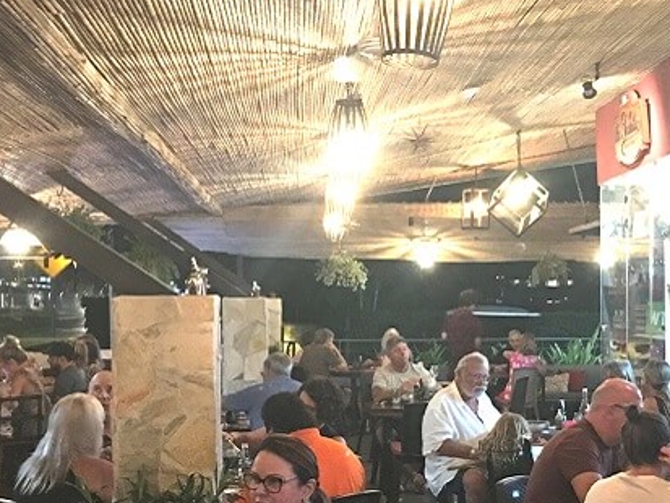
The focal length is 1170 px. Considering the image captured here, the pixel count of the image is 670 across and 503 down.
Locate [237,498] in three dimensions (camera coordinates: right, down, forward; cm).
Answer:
(-35, 88, 421)

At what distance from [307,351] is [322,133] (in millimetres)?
4143

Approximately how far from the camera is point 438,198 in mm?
16984

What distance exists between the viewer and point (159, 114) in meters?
6.13

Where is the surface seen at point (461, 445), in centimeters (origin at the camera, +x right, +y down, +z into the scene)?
(78, 119, 713)

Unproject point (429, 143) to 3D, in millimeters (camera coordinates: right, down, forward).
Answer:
(791, -905, 9817)

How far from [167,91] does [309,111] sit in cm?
141

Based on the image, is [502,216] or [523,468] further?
[502,216]

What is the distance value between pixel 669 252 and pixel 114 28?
593cm

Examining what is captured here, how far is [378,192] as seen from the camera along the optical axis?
14032 mm

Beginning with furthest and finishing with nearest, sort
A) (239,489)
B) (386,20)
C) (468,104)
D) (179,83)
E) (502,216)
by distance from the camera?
(502,216), (468,104), (179,83), (239,489), (386,20)

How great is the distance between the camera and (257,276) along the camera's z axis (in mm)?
19724

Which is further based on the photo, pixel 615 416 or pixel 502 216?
pixel 502 216

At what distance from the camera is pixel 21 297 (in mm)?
17999

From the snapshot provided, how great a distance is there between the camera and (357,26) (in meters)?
5.02

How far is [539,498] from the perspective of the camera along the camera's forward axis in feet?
15.2

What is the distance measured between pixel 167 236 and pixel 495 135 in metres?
3.43

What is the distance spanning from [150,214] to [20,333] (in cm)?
764

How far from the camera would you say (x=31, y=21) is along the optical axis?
3.97m

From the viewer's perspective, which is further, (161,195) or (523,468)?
(161,195)

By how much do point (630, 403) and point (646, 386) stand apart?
228cm

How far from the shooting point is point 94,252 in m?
4.58

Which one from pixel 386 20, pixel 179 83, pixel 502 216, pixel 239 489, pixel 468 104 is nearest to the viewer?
pixel 386 20
